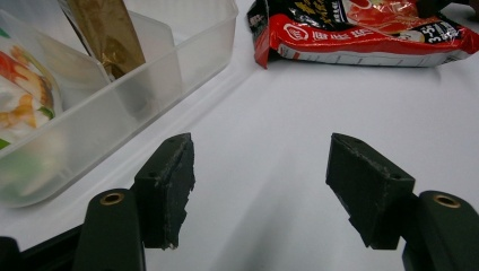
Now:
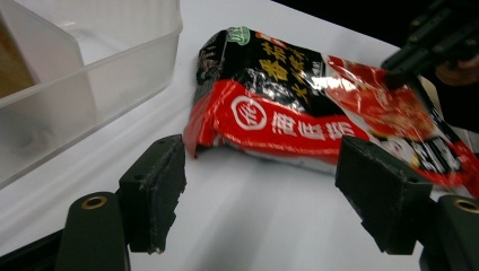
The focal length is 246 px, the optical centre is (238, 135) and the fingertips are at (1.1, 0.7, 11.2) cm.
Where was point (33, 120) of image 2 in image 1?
[145, 89]
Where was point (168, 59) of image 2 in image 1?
[228, 40]
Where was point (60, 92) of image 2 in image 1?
[160, 67]
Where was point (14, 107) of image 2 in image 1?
[134, 79]
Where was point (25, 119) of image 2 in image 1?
[141, 88]
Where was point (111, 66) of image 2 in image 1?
[191, 45]
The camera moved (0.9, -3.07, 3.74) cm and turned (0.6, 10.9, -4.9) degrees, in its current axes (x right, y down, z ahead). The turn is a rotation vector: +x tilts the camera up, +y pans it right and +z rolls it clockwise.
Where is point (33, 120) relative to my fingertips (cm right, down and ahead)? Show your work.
In image 1: (145, 89)
Lens distortion: small
Without the rotation = (145, 89) rotated by (-0.6, -10.9, 4.9) degrees = (92, 77)
Disparity in x = 92 - 33 = 59 px
Pixels from centre = 92 - 238 = -146 px
Depth = (focal length × move right - pixels from centre × move ahead) / disparity = (246 × 0.9 - (-146) × 3.74) / 59 = (221.4 - (-546.04)) / 59 = 767.44 / 59 = 13.0 cm
Right of the camera ≈ -11.0 cm
Down from the camera ≈ -0.8 cm
Offset = (right, down, depth) - fingertips = (-11.0, -0.8, 13.0) - (1.1, 0.7, 11.2) = (-12.1, -1.5, 1.8) cm
Is that point where the fingertips would close? no
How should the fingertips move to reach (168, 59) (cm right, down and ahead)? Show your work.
In image 1: (228, 40)
Lens distortion: small
Without the rotation = (228, 40) rotated by (-0.6, -10.9, 4.9) degrees = (189, 38)
Disparity in x = 189 - 168 = 21 px
Pixels from centre = 189 - 238 = -49 px
Depth = (focal length × move right - pixels from centre × move ahead) / disparity = (246 × 0.9 - (-49) × 3.74) / 21 = (221.4 - (-183.26)) / 21 = 404.66 / 21 = 19.3 cm
Right of the camera = (x - centre x) × depth / focal length = (168 - 238) × 19.3 / 246 = -5.5 cm
Down from the camera = (y - centre y) × depth / focal length = (59 - 135) × 19.3 / 246 = -6.0 cm
Offset = (right, down, depth) - fingertips = (-5.5, -6.0, 19.3) - (1.1, 0.7, 11.2) = (-6.6, -6.7, 8.1) cm
Is that point where the fingertips would close? no
